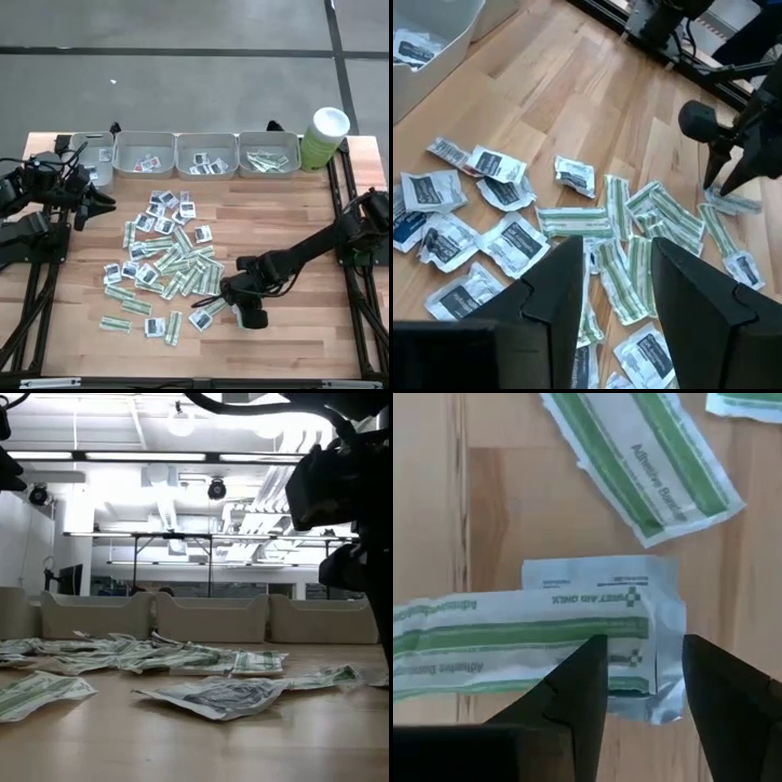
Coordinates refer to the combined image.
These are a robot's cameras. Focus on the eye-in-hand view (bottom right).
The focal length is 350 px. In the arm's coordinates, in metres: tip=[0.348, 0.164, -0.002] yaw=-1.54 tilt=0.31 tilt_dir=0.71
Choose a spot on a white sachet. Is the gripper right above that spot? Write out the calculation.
White sachet: at (588, 573)
Going straight down, the gripper lands at: (650, 646)
Gap right in the picture: about -0.020 m
Gap up in the picture: about 0.023 m
Picture right, in the arm's axes = (cos(yaw), sin(yaw)) = (cos(-1.54), sin(-1.54)) = (0.031, -1.000)
Picture up, in the arm's axes = (-sin(yaw), cos(yaw)) = (1.000, 0.031)
Move = gap right * picture right + gap up * picture up = -0.020 * (0.031, -1.000) + 0.023 * (1.000, 0.031) = (0.022, 0.021) m
New position = tip + move = (0.348, 0.164) + (0.022, 0.021) = (0.370, 0.185) m
Distance to move = sqrt(0.022^2 + 0.021^2) = 0.030 m
Lined up (within 0.02 m)? 0.030 >= 0.02, so no
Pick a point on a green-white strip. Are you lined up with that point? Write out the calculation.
Green-white strip: at (513, 638)
Going straight down, the gripper lands at: (650, 646)
Gap right in the picture: about -0.044 m
Gap up in the picture: about 0.001 m
Picture right, in the arm's axes = (cos(yaw), sin(yaw)) = (cos(-1.54), sin(-1.54)) = (0.031, -1.000)
Picture up, in the arm's axes = (-sin(yaw), cos(yaw)) = (1.000, 0.031)
Move = gap right * picture right + gap up * picture up = -0.044 * (0.031, -1.000) + 0.001 * (1.000, 0.031) = (0.000, 0.044) m
New position = tip + move = (0.348, 0.164) + (0.000, 0.044) = (0.348, 0.208) m
Distance to move = sqrt(0.000^2 + 0.044^2) = 0.044 m
Lined up (within 0.02 m)? 0.044 >= 0.02, so no
